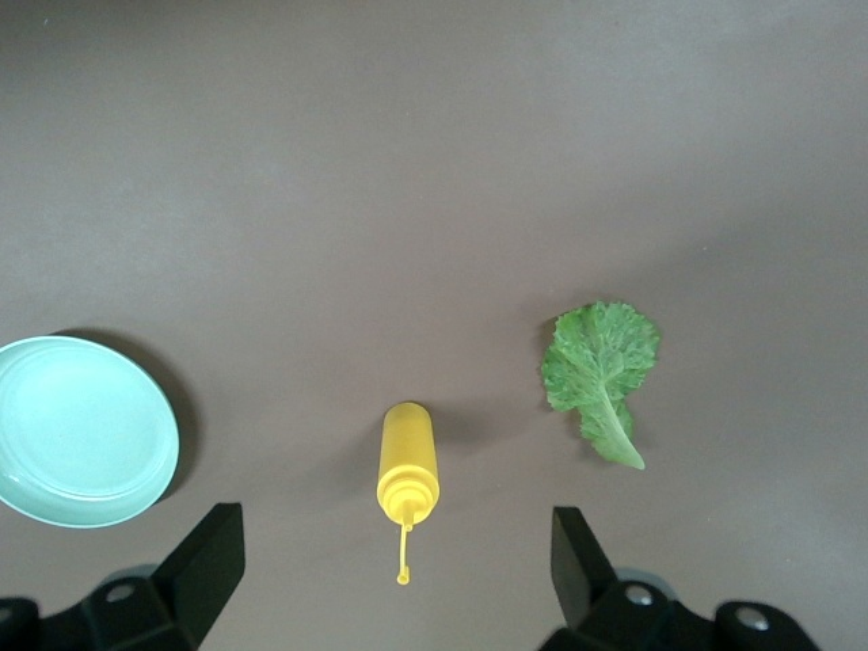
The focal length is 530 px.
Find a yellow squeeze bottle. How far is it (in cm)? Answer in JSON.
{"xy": [408, 487], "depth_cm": 38.8}
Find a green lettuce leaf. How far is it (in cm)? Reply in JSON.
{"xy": [601, 353], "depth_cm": 50.3}
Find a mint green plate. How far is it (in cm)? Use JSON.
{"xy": [88, 427], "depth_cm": 51.3}
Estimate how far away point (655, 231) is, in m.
0.496
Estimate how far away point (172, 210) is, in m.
0.472
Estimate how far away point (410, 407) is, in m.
0.518
